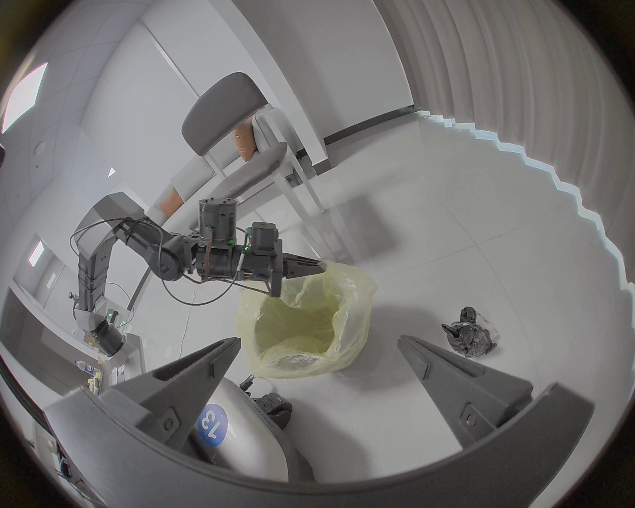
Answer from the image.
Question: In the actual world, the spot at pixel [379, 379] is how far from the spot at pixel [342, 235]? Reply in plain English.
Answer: Roughly 56.9cm in a straight line.

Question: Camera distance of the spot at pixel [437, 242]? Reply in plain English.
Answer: Estimated at 51.4cm.

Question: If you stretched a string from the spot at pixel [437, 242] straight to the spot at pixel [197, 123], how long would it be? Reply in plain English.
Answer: Around 105.2cm.

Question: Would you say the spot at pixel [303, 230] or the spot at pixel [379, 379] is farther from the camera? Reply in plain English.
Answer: Probably the spot at pixel [303, 230].

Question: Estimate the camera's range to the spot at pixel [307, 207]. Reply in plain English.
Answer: 105.8cm.

